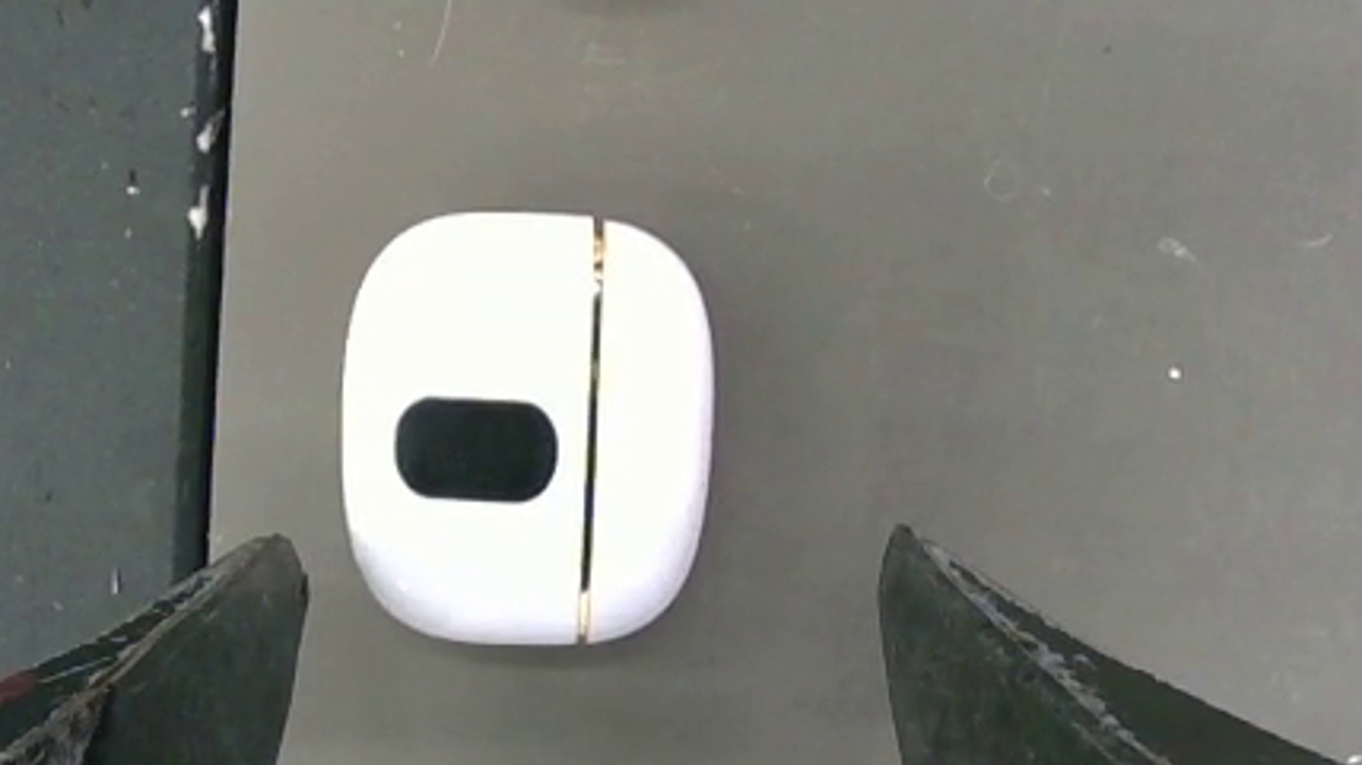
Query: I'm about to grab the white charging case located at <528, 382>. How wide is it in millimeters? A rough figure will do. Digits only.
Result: 43
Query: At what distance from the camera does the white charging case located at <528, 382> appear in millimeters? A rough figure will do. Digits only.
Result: 144
